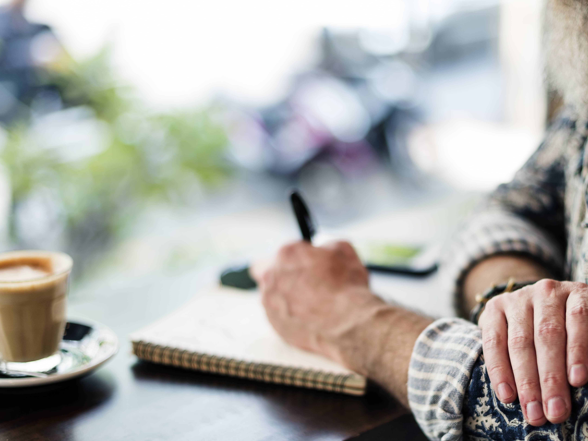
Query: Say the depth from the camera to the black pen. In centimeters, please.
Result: Close to 75.7 cm.
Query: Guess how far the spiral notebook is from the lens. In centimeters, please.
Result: Estimated at 71.2 cm.
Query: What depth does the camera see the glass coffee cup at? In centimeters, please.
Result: Around 66.5 cm.
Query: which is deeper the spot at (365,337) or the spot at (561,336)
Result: It's the spot at (365,337).
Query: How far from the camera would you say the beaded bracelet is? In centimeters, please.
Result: Approximately 70.3 cm.
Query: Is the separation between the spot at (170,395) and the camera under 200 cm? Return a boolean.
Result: true
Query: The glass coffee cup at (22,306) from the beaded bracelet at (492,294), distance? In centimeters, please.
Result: I'd say 34.0 cm.
